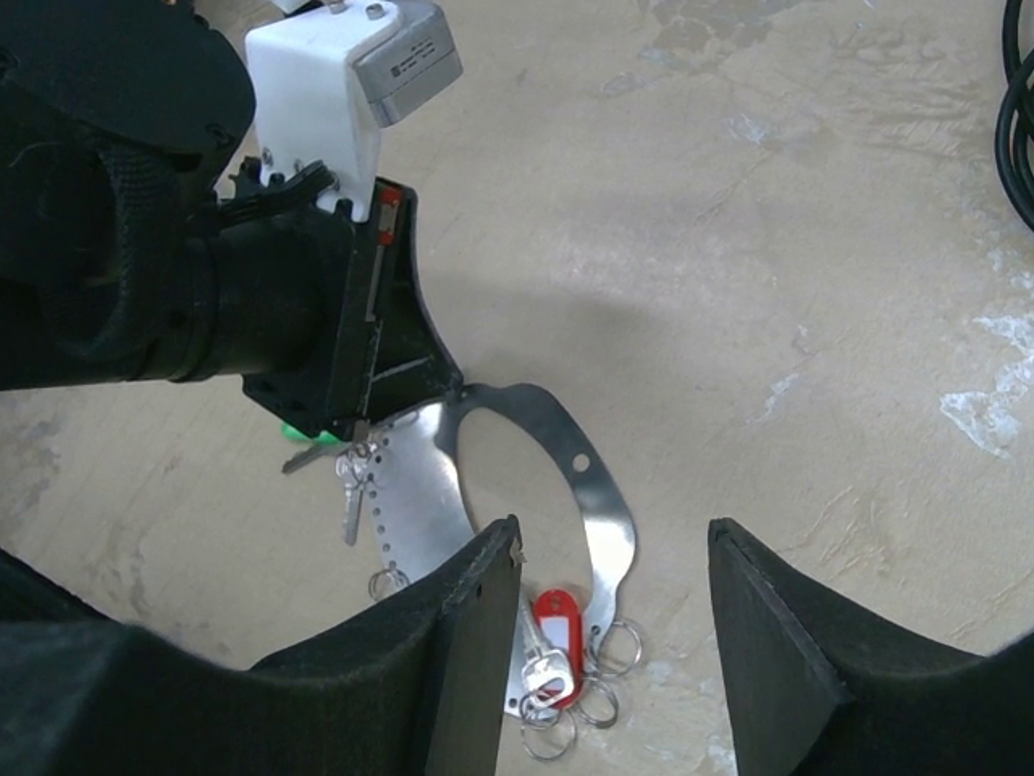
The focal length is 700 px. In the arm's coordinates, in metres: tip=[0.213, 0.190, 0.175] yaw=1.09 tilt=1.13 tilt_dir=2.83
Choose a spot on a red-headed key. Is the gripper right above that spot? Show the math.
Red-headed key: at (556, 605)
Where the gripper would land: (749, 563)
Gap right in the picture ≈ -0.084 m
Gap up in the picture ≈ -0.017 m
Picture right, in the arm's axes = (cos(yaw), sin(yaw)) = (cos(1.09), sin(1.09)) = (0.462, 0.887)
Picture up, in the arm's axes = (-sin(yaw), cos(yaw)) = (-0.887, 0.462)
Move = gap right * picture right + gap up * picture up = -0.084 * (0.462, 0.887) + (-0.017) * (-0.887, 0.462) = (-0.024, -0.082) m
Goal = tip + move = (0.213, 0.190) + (-0.024, -0.082) = (0.189, 0.108) m
Distance to move = sqrt((-0.024)^2 + (-0.082)^2) = 0.085 m
Lined up (within 0.02 m)? 0.085 >= 0.02, so no
